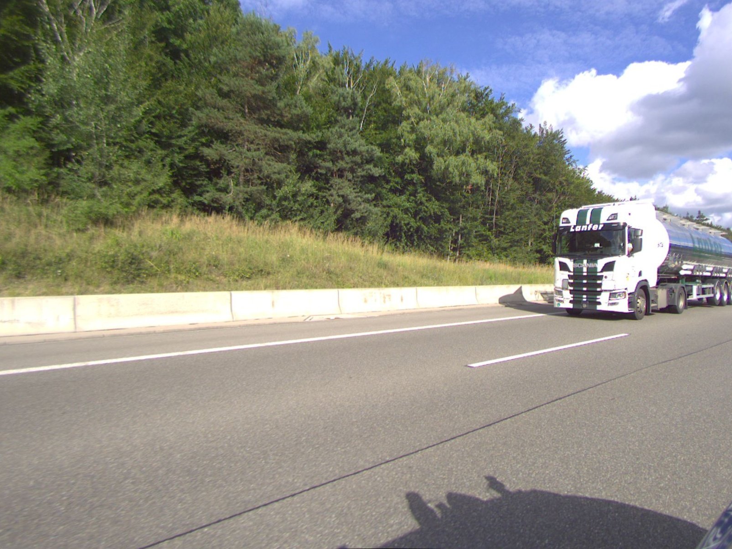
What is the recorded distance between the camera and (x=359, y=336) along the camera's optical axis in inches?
400

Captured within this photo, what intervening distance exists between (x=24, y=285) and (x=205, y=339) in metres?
7.08

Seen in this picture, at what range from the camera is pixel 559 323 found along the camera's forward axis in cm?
1255

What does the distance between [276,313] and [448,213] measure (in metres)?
27.8

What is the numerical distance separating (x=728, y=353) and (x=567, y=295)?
22.4 feet

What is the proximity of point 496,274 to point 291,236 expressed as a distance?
1342 centimetres

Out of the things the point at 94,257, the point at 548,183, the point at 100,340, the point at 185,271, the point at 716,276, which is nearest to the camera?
the point at 100,340

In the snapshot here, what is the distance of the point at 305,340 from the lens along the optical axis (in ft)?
31.2

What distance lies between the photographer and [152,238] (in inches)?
639

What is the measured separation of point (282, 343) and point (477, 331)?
469 centimetres

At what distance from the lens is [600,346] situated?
878 cm

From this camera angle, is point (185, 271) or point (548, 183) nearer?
point (185, 271)

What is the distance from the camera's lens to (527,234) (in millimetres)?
61411

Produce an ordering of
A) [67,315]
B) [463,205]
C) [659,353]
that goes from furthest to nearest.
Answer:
[463,205] → [67,315] → [659,353]

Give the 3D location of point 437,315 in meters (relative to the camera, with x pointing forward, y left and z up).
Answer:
(14.46, -2.30, -1.28)

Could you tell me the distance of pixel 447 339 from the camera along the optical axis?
9621 millimetres

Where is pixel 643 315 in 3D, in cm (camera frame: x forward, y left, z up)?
(1407, -885, -127)

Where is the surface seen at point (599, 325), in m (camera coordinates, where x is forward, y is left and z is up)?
(12.05, -6.35, -1.33)

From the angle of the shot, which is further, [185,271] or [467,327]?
[185,271]

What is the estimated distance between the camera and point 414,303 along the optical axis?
54.5ft

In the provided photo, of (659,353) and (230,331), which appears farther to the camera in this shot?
(230,331)

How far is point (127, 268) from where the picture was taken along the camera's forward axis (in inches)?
579

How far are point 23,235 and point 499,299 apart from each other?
677 inches
